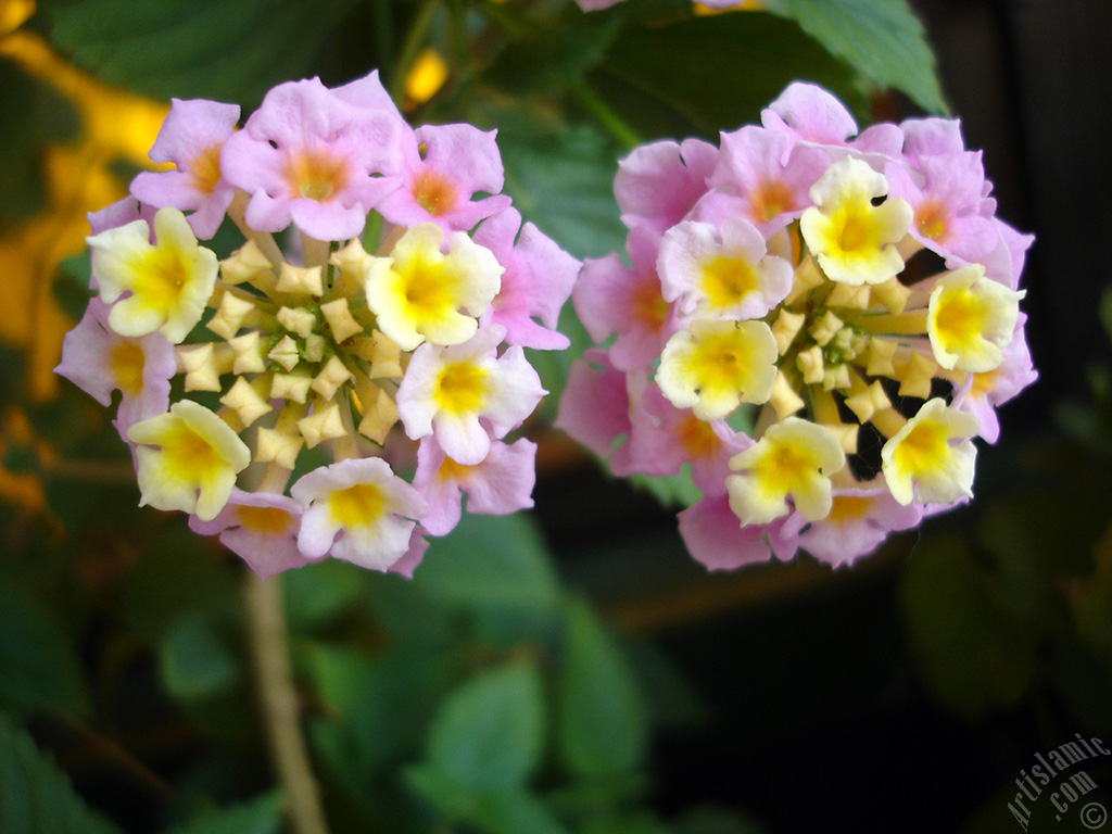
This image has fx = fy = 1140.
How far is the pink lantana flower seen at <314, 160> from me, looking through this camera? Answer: 72 millimetres
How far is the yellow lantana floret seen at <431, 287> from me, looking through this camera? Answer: 71 millimetres
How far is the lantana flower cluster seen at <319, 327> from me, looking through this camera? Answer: 76 millimetres
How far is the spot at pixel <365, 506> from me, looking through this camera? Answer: 72 millimetres
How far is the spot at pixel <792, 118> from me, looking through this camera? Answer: 77 millimetres
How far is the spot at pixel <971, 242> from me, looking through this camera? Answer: 77 millimetres
